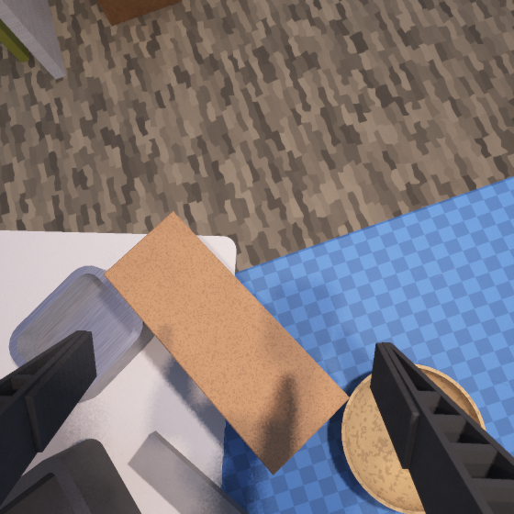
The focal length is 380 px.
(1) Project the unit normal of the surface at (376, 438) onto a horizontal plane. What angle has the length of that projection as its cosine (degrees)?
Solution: About 90°.
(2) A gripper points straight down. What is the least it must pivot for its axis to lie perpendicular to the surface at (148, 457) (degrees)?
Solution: About 0°.
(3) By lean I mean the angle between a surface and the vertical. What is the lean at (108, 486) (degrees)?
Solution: About 0°.
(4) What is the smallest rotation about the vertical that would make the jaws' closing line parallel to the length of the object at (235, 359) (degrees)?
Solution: About 45°.
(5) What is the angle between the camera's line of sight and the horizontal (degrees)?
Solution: About 77°.
